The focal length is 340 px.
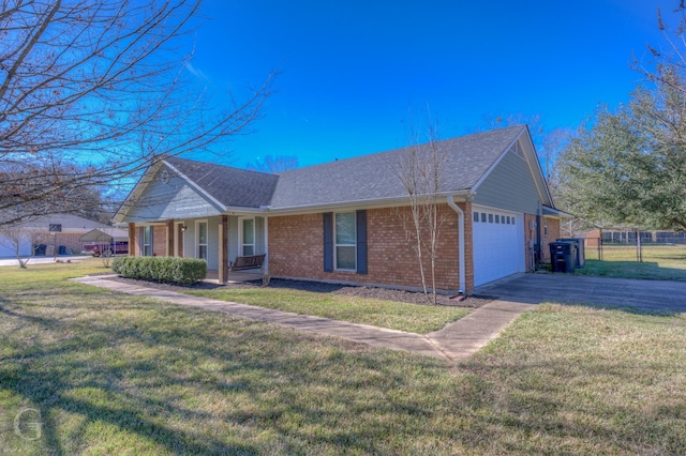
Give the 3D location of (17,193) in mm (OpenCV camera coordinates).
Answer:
(-2996, -321, 3111)

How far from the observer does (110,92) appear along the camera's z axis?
3520mm

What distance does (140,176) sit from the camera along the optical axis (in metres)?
3.94

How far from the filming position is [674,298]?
8156 millimetres

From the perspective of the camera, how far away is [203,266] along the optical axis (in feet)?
37.9

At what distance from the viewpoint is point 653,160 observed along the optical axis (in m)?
16.4

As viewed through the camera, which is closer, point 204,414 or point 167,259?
point 204,414

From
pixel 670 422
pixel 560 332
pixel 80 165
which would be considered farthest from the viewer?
pixel 560 332

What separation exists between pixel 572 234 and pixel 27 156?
40.8m

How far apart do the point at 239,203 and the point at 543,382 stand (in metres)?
10.2

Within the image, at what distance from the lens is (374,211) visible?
405 inches

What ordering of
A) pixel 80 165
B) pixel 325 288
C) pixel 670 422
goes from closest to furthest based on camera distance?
pixel 670 422 < pixel 80 165 < pixel 325 288

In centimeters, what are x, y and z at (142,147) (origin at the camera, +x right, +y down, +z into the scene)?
(-214, -86, 360)

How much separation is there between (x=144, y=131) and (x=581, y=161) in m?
22.4

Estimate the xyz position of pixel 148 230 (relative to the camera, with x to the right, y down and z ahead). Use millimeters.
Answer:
(-10571, 146, 18359)

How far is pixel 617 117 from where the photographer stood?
17156mm

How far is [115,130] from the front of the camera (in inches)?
138

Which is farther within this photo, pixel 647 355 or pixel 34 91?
pixel 647 355

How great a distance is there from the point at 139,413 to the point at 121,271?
41.7 feet

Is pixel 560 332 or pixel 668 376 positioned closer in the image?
pixel 668 376

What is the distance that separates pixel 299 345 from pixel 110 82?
3.89 metres

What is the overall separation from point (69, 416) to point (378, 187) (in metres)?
8.79

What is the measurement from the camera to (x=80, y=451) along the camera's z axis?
265cm
